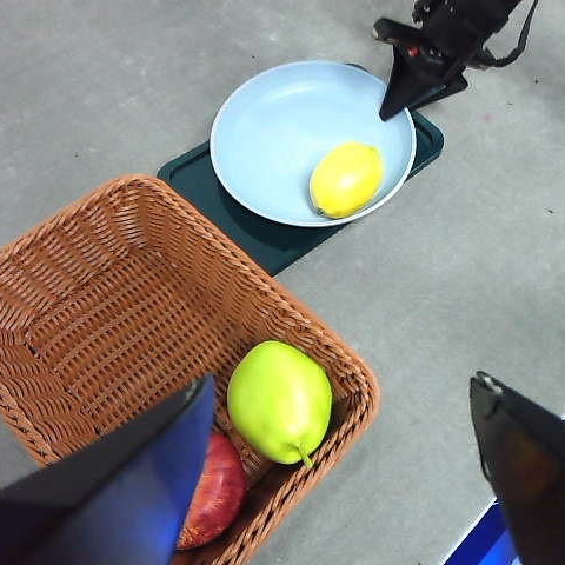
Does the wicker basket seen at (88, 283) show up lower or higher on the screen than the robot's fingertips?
higher
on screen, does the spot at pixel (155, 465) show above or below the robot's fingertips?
below
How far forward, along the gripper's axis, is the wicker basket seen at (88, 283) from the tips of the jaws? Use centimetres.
approx. 31.7 centimetres
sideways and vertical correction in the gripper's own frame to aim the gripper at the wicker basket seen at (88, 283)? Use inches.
left 8.6 inches / down 3.5 inches
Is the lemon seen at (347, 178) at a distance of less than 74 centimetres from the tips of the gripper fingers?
yep
